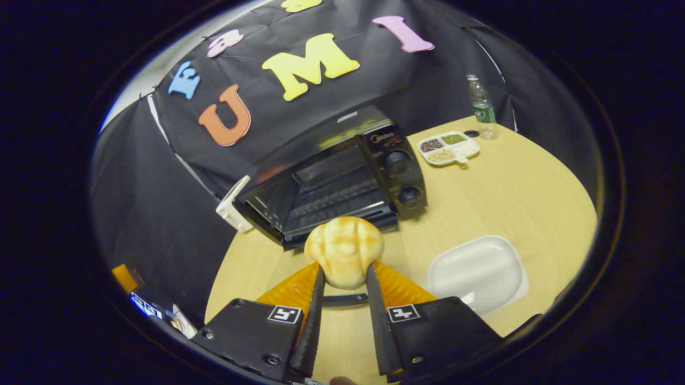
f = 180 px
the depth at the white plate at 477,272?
Around 16.2 cm
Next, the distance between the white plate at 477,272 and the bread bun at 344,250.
Around 20.5 cm
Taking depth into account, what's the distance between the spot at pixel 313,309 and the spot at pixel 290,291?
Around 2.5 cm
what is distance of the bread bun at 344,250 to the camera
Around 13.1 cm
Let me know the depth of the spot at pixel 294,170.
Around 23.9 cm
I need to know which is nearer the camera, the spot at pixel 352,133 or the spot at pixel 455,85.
The spot at pixel 352,133
